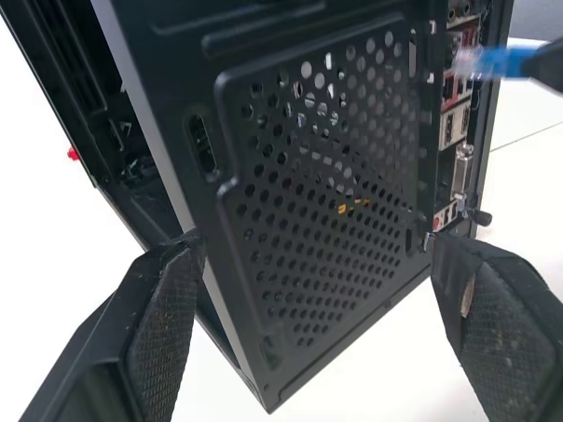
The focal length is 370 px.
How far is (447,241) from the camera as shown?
3.54 inches

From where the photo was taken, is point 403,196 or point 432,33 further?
point 403,196

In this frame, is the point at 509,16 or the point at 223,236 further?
the point at 509,16

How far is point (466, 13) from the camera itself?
162 millimetres

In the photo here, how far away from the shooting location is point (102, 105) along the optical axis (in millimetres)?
343

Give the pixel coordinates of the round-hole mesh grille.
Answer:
(333, 201)

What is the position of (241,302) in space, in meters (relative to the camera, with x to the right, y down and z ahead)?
(-0.015, 0.036, 0.144)

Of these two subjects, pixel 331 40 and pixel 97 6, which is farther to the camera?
pixel 331 40

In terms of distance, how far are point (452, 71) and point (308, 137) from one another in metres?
0.090

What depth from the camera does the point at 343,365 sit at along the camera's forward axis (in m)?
0.207

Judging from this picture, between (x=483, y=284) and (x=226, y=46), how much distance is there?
90 mm

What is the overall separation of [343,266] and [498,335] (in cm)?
10.9

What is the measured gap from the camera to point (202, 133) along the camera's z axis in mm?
115

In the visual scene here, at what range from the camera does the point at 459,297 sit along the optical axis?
0.083 meters

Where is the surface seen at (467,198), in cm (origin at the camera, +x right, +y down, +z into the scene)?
(11.9, -0.8, 23.3)

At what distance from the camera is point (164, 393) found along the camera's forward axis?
0.233 feet

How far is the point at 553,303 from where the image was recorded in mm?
62

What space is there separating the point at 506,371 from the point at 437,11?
0.464ft
